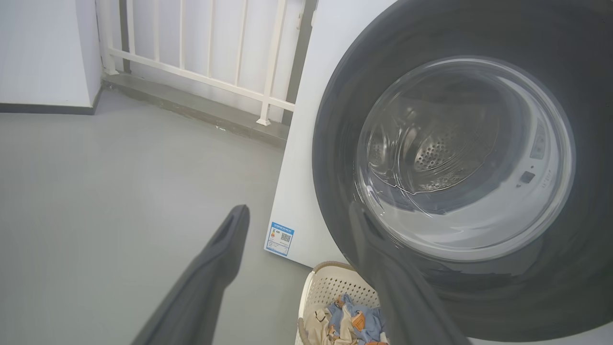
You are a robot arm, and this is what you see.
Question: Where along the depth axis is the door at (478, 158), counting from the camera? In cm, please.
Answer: 48.4 centimeters

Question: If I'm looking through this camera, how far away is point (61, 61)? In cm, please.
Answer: 103.3 centimeters

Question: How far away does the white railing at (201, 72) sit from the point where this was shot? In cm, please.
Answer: 148.3 centimeters

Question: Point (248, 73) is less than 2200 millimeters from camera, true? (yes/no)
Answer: yes

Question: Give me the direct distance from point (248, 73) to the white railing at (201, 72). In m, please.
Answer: 0.323 meters

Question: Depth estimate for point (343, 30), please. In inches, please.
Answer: 16.4 inches

